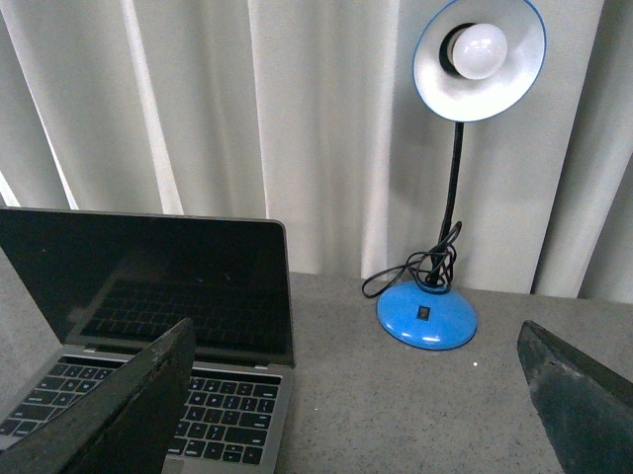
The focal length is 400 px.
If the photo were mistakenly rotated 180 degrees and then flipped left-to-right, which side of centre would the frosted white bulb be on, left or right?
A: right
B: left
A: right

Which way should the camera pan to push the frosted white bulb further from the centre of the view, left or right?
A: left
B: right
A: left

